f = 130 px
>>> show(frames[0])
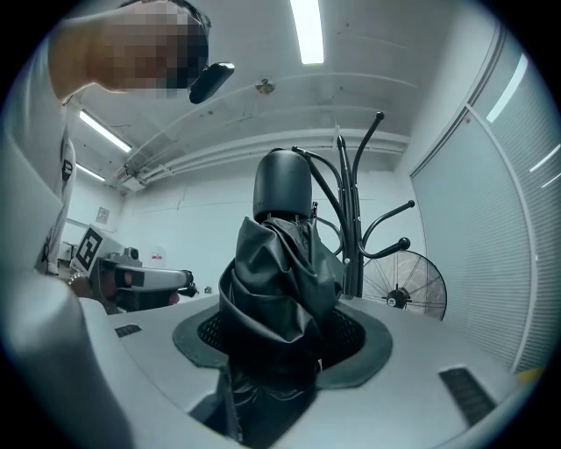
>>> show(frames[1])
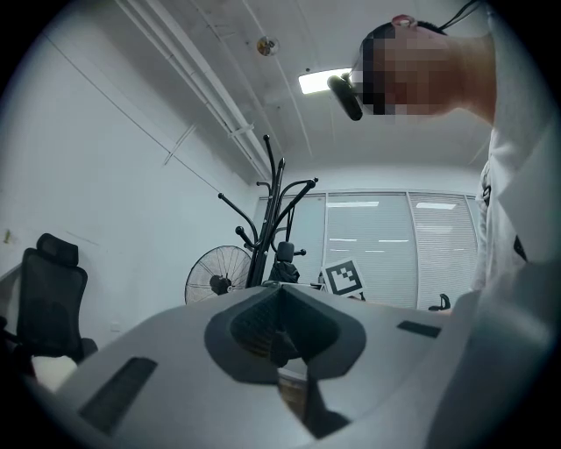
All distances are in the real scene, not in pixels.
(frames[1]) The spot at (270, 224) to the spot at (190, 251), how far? Best guess: 1.34 meters.
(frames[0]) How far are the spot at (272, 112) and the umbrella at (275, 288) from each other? Looks like 2.23 meters.
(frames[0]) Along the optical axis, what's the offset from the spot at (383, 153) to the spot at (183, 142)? 0.29 meters behind.
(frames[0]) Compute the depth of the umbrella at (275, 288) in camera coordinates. Maybe 0.07 meters.
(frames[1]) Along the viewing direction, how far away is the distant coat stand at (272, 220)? Maybe 0.42 meters.
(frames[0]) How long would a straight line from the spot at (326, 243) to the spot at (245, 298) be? It's about 1.53 meters.
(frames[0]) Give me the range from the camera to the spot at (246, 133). 2.01 meters from the camera.
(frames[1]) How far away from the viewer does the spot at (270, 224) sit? I'd say 0.42 meters.
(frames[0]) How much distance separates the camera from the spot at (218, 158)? Depth: 1.73 meters.
